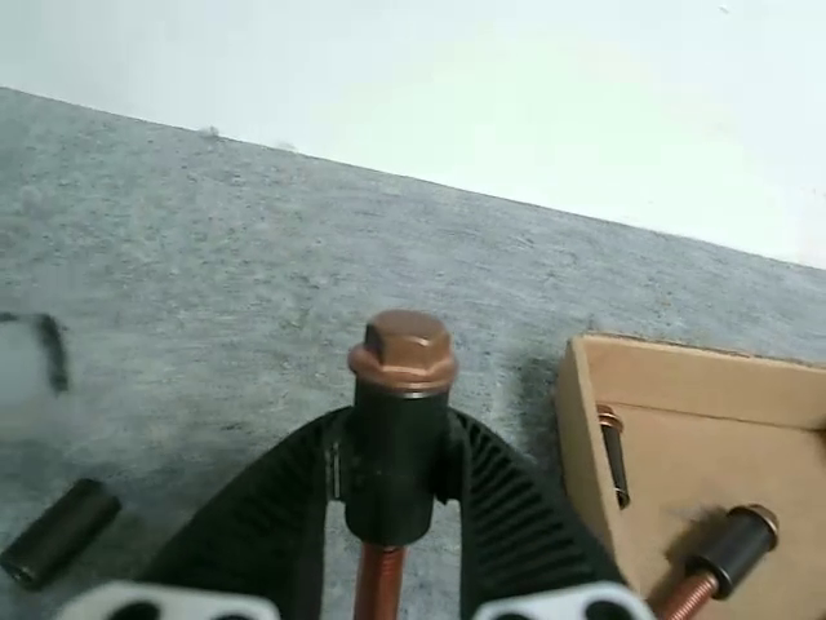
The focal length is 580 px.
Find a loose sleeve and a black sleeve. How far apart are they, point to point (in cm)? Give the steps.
Loose sleeve: at (58, 532), depth ≈ 18.6 cm
Black sleeve: at (390, 472), depth ≈ 11.4 cm
Difference across the image ≈ 11.7 cm
Depth difference = 18.6 - 11.4 = 7.2 cm
Distance = √(difference across the image² + depth difference²) = √(11.7² + 7.2²) = 13.7 cm
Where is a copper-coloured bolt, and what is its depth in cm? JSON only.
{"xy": [403, 350], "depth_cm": 11.0}
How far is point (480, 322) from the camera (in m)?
0.322
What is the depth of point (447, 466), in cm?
11.9
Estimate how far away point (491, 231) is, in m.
0.399
